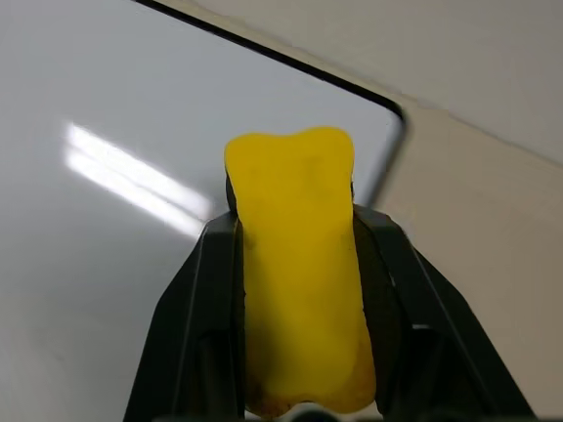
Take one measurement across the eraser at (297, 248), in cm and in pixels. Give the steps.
Real size: about 6.3 cm
Endpoints: (287, 134), (312, 400)
Apparent size = sqrt((312 - 287)^2 + (400 - 134)^2) = 267 px
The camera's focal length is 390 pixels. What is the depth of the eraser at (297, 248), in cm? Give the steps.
Depth = focal length * real size / apparent size = 390 * 6.3 / 267 = 9.2 cm
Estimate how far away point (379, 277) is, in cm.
7.4
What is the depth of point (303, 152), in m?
0.100
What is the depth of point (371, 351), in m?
0.079
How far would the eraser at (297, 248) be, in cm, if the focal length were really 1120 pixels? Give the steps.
Depth = focal length * real size / apparent size = 1120 * 6.3 / 267 = 26.4 cm
